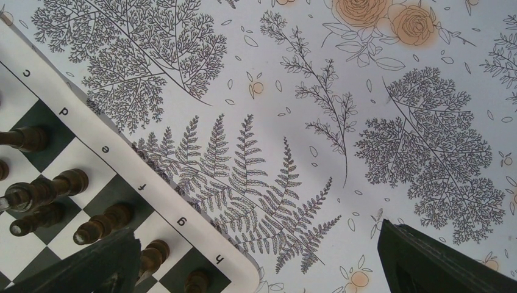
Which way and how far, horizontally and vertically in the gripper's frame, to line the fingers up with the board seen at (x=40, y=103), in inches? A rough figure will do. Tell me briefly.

Shift 6 inches to the left and 1 inch up.

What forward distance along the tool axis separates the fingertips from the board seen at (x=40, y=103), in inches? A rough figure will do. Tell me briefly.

Roughly 4 inches ahead of the tips.

